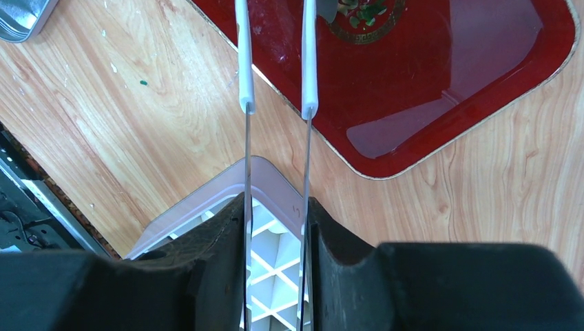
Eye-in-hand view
Q: Please tell me the depth of the spot at (439,117) as seen from the camera. Answer in inches. Number only.
A: 9.2
Q: For this image, is the spot at (485,232) less than 8.2 inches away from the camera? (Y/N)
A: N
Q: Give an estimate of the distance between the spot at (439,117) and the spot at (49,54). Answer in inches. Number only.
A: 12.5
Q: Between the spot at (374,138) and the spot at (14,223), which is nearer the lens?
A: spot at (374,138)
Q: Tell me how far into the scene the spot at (95,130) sits, measured from the camera. Answer in inches. Number only.
A: 10.6
Q: Find the depth of the spot at (470,163). Answer in inches. Number only.
A: 10.0
Q: So how far away from us is the spot at (49,54) in this picture, in inches? Number only.
A: 9.3
Q: How far is the spot at (14,223) from the spot at (374,138), in inches? Number only.
A: 16.1
